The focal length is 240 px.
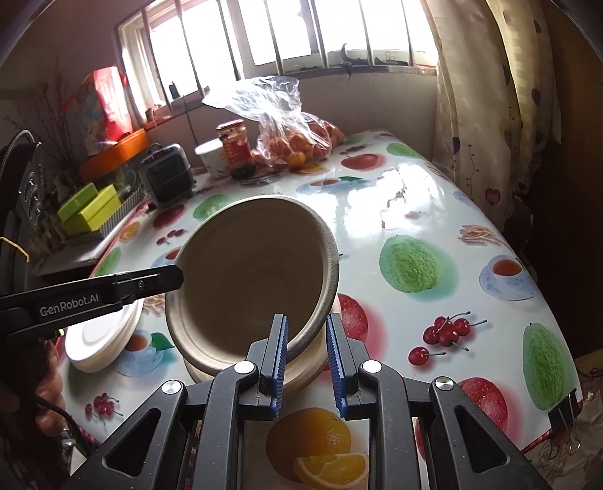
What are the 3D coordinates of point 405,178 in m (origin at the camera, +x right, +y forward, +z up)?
(0.187, 0.393, 0.122)

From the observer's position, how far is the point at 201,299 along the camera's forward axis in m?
0.181

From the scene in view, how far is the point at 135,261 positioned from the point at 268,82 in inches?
19.82

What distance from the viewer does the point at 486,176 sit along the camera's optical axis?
42.0cm

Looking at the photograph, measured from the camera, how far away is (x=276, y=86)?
0.505 m

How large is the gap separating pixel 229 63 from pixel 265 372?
2.845ft

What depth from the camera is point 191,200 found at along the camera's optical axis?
0.514m

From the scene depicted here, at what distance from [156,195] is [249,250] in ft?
1.419

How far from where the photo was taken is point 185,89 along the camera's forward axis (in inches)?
25.74

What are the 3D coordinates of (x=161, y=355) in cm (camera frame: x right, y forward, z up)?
(-15.9, 21.5, -12.2)

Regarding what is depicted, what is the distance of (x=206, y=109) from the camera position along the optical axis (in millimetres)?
684

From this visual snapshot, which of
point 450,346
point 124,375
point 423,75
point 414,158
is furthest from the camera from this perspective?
point 423,75

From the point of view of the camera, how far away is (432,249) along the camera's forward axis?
0.846ft

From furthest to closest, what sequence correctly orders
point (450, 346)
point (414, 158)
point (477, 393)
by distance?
point (414, 158), point (450, 346), point (477, 393)

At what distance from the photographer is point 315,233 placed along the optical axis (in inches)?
6.20

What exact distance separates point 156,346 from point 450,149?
86.0 cm

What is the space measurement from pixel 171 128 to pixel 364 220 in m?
0.791

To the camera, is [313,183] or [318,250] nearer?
[318,250]

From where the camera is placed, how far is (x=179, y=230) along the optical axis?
414 mm

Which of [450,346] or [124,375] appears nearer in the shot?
[450,346]

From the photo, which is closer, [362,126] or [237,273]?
[237,273]

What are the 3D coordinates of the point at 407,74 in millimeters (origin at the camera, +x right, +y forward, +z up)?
(332, 562, 547)

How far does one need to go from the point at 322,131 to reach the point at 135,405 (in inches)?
24.08
